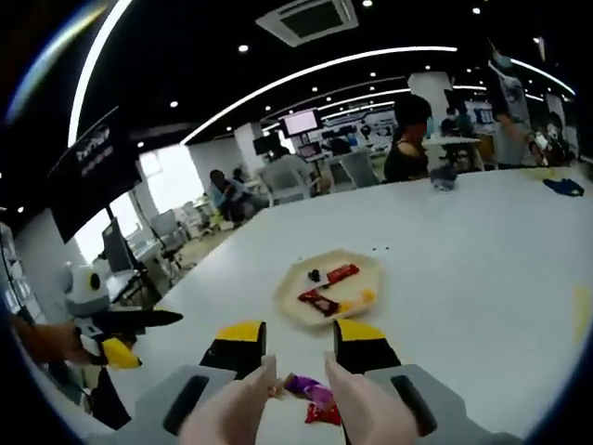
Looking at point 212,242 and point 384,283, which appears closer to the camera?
point 384,283

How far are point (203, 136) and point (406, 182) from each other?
607.7cm

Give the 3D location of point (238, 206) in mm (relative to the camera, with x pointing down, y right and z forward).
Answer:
(-221, -808, 2636)

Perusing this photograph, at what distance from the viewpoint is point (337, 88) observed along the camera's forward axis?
4.43 metres

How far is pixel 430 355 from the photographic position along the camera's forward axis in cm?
17.0

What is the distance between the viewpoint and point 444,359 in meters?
0.15

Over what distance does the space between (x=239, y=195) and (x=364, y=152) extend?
1.83 m

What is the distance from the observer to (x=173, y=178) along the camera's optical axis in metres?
4.47

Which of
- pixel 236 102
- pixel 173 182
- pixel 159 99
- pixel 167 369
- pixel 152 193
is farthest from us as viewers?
pixel 173 182

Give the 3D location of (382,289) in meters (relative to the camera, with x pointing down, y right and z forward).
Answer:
(0.123, 0.160, 0.326)

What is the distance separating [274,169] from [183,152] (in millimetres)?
4469

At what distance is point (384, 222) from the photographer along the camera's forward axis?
0.56 metres

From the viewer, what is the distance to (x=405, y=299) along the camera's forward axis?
28.1 cm

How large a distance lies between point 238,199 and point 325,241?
2.29 metres

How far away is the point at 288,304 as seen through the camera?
36.3cm

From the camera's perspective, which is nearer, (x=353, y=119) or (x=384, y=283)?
(x=384, y=283)

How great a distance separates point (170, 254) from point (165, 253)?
0.227 feet

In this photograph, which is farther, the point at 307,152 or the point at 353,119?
the point at 353,119

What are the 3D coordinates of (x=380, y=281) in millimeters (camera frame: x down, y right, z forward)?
(115, 162, 345)

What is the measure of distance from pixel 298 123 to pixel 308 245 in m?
2.52

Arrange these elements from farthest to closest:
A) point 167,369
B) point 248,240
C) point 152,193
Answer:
point 152,193
point 248,240
point 167,369

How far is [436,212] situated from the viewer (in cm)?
49.3

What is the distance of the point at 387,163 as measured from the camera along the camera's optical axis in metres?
0.98
